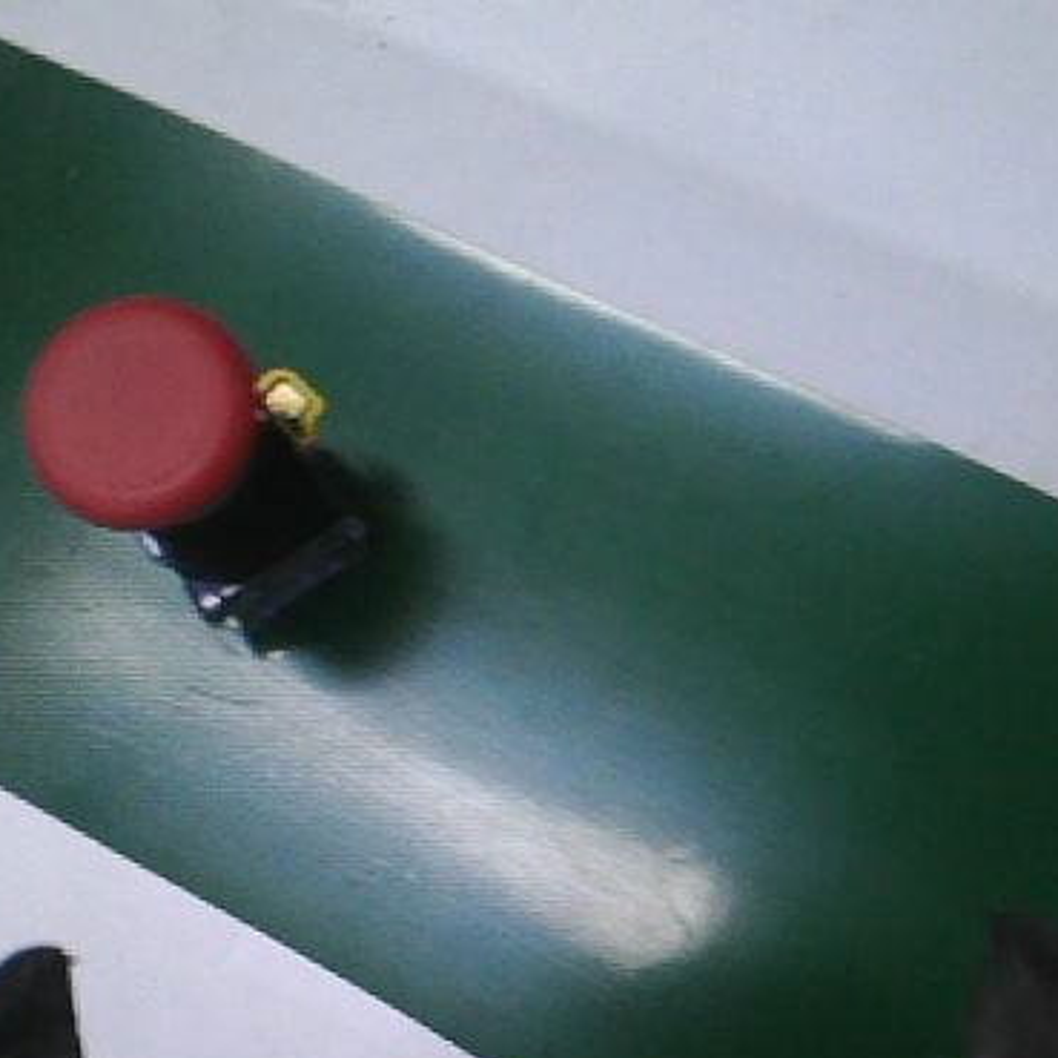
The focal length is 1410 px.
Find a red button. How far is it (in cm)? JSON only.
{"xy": [139, 408], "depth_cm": 20.3}
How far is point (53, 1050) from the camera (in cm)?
10.4
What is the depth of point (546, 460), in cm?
28.3
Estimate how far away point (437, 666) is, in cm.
27.8
